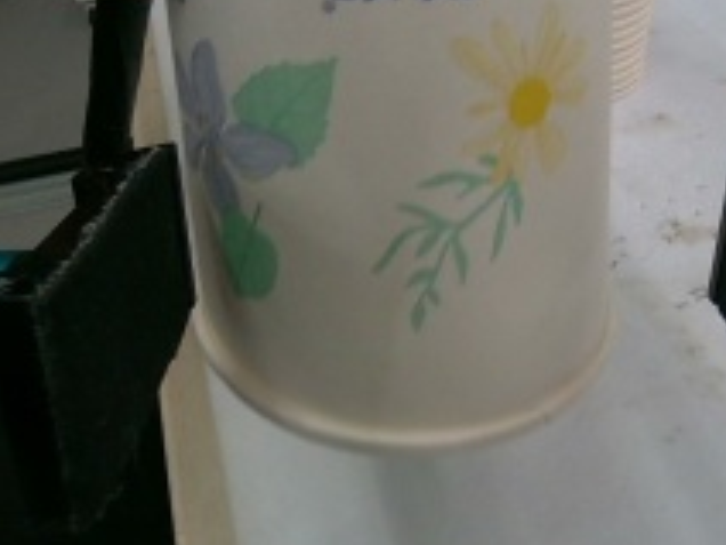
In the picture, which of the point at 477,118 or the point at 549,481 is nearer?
the point at 477,118

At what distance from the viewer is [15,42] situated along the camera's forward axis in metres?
1.946

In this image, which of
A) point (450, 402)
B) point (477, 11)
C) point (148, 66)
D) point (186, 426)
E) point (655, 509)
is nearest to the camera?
point (477, 11)

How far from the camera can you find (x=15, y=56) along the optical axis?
74.30 inches

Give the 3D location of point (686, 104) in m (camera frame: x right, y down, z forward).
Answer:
(0.147, -0.076, 0.327)

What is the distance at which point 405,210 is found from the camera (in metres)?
0.107

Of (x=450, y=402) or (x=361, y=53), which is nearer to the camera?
(x=361, y=53)

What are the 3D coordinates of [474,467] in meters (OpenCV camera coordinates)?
(0.031, 0.054, 0.209)

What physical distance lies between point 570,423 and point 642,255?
7.8 centimetres

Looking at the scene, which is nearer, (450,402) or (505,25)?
(505,25)

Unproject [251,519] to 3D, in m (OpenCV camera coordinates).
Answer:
(-0.030, 0.066, 0.207)

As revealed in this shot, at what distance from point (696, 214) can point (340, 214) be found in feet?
0.686

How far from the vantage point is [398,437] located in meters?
0.122

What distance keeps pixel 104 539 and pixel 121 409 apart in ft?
0.885

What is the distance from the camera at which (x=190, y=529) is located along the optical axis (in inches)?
8.15

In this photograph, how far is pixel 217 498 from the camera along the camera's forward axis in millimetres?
213

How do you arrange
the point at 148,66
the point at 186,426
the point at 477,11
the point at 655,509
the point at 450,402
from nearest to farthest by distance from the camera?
the point at 477,11 → the point at 450,402 → the point at 655,509 → the point at 186,426 → the point at 148,66

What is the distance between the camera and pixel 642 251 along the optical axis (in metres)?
0.263

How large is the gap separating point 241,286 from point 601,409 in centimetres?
14.4

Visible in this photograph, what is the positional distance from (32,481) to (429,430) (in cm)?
6.1

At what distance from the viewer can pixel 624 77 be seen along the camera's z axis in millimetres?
332

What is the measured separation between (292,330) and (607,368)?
0.459ft

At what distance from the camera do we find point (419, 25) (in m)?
0.097
